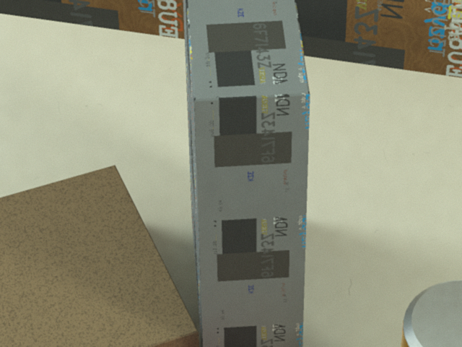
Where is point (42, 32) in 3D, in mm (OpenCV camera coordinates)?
(-137, -102, 1221)

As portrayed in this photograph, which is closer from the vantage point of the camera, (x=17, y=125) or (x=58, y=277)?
(x=58, y=277)

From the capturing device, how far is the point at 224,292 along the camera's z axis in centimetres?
91.8

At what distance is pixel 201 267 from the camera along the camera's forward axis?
0.902 metres

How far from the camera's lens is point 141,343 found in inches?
37.48

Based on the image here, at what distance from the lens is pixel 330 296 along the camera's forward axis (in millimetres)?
1039

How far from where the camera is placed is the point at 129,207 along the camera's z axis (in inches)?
40.46

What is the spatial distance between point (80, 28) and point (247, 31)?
391 mm

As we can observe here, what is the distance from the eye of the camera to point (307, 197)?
1100mm

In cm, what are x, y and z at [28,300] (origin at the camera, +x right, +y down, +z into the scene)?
(-11.8, 7.4, 97.5)

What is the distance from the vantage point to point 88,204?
1029mm

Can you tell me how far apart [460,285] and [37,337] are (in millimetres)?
245

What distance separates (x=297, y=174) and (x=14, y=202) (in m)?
0.242

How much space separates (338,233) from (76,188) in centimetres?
17.1

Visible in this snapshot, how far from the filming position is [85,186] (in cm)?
104.1

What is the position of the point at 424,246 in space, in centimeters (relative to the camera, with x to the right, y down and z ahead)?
(12.3, 4.7, 106.8)

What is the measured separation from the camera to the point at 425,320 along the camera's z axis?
86.5cm

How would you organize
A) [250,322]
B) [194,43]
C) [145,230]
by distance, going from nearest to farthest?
1. [194,43]
2. [250,322]
3. [145,230]

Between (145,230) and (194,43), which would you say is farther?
(145,230)

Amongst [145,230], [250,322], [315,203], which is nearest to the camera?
[250,322]

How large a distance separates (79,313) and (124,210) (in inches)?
3.35

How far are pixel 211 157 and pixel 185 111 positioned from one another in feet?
1.042
